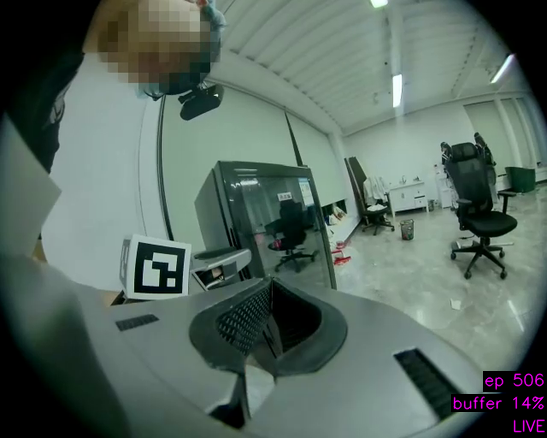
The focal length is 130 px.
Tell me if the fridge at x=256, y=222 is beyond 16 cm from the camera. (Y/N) Y.
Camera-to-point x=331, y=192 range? About 260.7 cm.
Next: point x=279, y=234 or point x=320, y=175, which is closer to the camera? Point x=279, y=234.
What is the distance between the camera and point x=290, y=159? About 182.1 cm.
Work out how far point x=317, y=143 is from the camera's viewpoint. About 257.3 cm.
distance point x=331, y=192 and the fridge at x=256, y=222 About 266.1 cm.
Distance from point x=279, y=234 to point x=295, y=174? About 23.2 cm.
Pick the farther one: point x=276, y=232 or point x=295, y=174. Point x=295, y=174.
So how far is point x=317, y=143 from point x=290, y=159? About 130.3 cm.
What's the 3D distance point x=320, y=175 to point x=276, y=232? About 233.2 cm.
